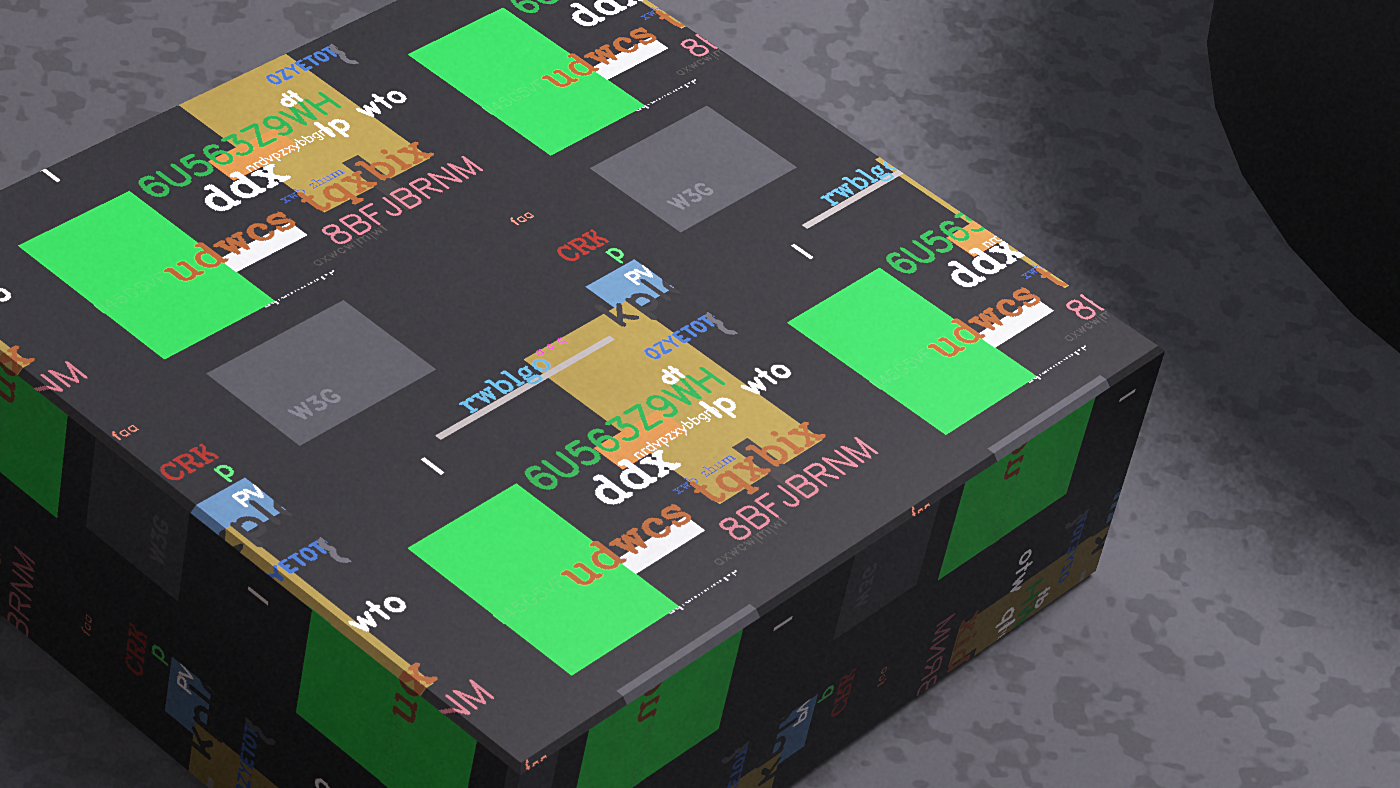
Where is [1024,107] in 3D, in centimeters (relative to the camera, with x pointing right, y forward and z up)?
(5.0, 66.2, 4.4)

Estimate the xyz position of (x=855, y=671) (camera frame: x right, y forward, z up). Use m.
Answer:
(0.019, 0.538, -0.034)

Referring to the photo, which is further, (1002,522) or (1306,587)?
(1306,587)

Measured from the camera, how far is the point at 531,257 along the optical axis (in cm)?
54.9

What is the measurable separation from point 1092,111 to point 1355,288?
0.054 m

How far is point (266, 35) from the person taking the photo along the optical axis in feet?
2.110

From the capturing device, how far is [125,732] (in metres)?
0.530

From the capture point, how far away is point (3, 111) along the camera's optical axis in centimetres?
61.9

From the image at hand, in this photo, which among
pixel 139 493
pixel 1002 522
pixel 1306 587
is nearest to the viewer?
pixel 139 493

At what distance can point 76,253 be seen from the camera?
0.534 metres

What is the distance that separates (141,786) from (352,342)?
60mm

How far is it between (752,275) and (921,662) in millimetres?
54

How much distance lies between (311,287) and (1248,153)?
178 mm

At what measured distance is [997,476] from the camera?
1.765 feet

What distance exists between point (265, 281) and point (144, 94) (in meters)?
0.099

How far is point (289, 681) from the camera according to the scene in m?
0.504

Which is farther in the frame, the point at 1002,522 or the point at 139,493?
the point at 1002,522

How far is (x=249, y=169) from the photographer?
0.552 m

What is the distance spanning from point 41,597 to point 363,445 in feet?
0.157

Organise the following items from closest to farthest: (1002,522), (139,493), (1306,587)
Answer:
(139,493) → (1002,522) → (1306,587)

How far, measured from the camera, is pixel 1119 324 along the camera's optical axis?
1.834ft

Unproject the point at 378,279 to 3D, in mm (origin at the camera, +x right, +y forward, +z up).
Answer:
(-40, 540, 14)
